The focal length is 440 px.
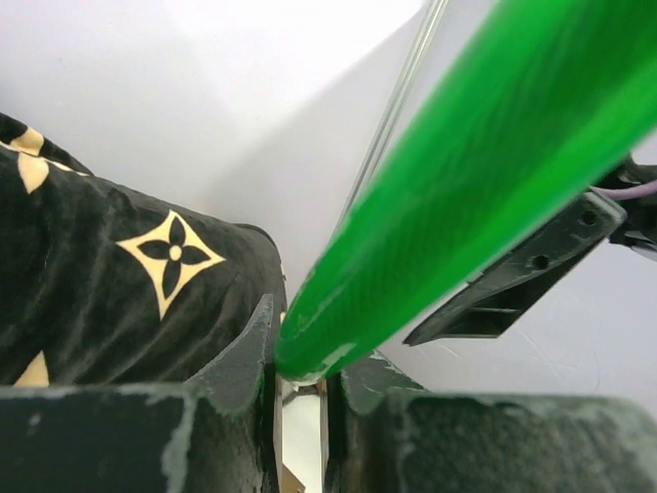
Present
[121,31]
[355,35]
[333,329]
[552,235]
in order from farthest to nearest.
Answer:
1. [355,35]
2. [121,31]
3. [552,235]
4. [333,329]

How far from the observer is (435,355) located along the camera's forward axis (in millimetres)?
941

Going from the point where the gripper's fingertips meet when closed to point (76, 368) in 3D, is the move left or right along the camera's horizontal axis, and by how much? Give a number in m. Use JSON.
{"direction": "left", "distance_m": 0.263}

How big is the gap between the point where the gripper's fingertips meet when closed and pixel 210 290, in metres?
0.484

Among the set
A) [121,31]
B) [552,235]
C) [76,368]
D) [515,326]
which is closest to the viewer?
[552,235]

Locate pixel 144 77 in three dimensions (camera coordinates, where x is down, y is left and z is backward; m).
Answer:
(-0.256, 0.280, -0.658)

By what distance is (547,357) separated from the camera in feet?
2.701

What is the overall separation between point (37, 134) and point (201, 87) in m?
0.271

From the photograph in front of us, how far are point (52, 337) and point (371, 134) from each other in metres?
0.832

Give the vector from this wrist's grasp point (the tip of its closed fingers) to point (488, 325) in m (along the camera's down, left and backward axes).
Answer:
(0.028, -0.104, -0.122)

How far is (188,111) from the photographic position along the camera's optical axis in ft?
2.388

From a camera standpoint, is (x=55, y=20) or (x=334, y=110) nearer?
(x=55, y=20)

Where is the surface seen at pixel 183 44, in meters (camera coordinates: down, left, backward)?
(-0.316, 0.228, -0.683)

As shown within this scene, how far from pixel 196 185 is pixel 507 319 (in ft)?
2.100

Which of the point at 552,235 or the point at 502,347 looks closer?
the point at 552,235

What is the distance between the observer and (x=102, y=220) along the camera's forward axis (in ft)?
1.688

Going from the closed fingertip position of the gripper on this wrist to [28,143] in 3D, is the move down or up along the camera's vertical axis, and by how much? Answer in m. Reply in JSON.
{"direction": "up", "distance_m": 0.149}

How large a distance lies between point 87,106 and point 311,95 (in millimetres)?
438

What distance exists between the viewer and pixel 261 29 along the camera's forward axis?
0.770 metres

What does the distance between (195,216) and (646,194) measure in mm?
547

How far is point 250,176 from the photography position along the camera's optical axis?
34.28 inches

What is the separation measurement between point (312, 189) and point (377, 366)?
3.054 feet

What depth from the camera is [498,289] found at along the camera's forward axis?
0.800 feet

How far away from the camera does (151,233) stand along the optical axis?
56.6cm

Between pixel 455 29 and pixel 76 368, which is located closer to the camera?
pixel 76 368

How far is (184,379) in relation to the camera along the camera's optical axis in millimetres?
587

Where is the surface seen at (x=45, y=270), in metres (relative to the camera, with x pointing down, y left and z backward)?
(0.025, 0.295, -0.447)
